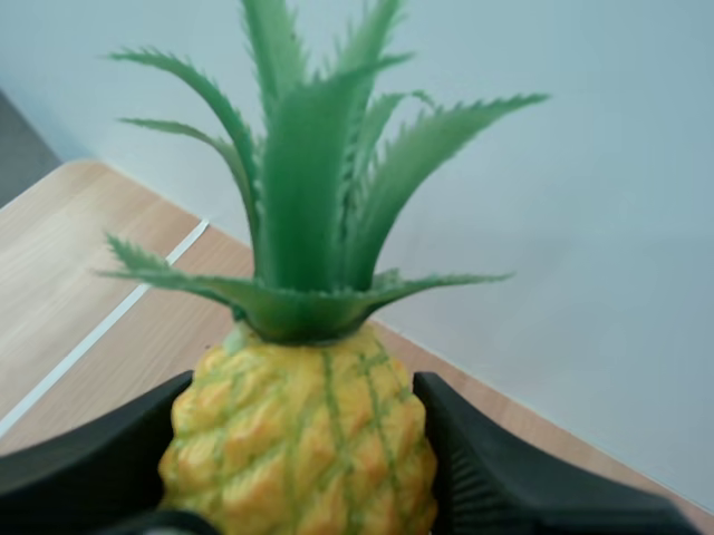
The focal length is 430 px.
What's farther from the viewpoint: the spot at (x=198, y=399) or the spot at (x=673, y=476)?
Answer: The spot at (x=673, y=476).
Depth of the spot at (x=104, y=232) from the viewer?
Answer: 0.501 meters.
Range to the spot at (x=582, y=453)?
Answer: 0.389 meters.
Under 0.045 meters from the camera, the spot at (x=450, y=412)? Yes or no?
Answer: No.
